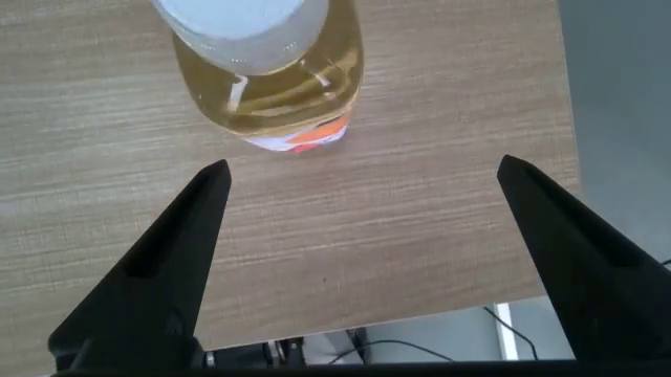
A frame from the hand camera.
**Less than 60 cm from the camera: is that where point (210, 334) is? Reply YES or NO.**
YES.

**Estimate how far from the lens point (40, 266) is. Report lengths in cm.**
Around 24.7 cm.

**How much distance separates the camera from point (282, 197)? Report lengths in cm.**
Around 25.6 cm.

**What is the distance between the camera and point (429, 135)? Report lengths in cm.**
Around 25.9 cm.

